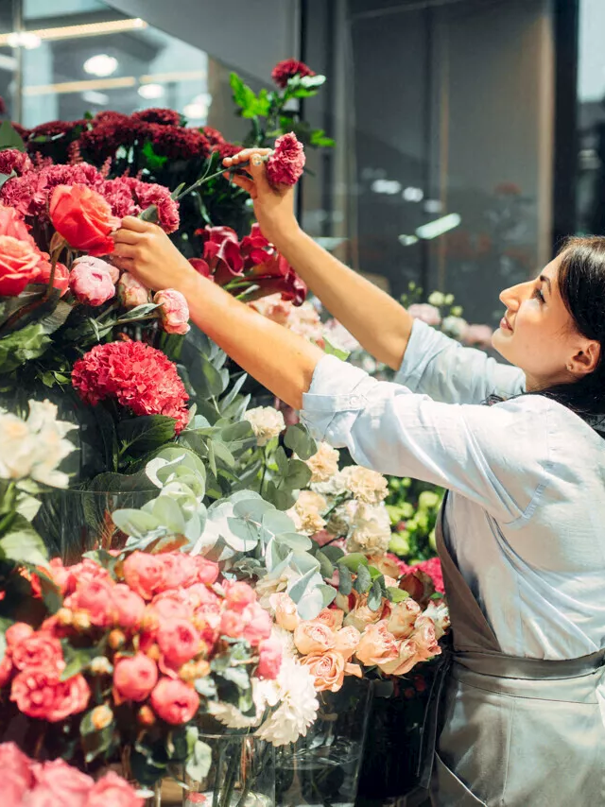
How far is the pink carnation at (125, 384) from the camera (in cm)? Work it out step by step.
Opposite edges: (75, 361), (188, 398)
True span ≈ 14.6 cm
Span in pixels = √((188 - 75)² + (398 - 361)²) = 119 px
Focal length ≈ 900 px
Depth = focal length · true span / span in pixels = 900 · 14.6 / 119 = 110.4 cm
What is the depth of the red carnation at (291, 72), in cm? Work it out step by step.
Opposite edges: (271, 78), (306, 65)
True span ≈ 6.9 cm
Span in pixels = √((306 - 271)² + (78 - 65)²) = 37 px
Depth = focal length · true span / span in pixels = 900 · 6.9 / 37 = 167.8 cm
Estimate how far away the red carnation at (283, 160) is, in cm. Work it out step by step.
Opposite edges: (286, 133), (286, 188)
True span ≈ 8.4 cm
Span in pixels = 188 - 133 = 55 px
Depth = focal length · true span / span in pixels = 900 · 8.4 / 55 = 137.5 cm
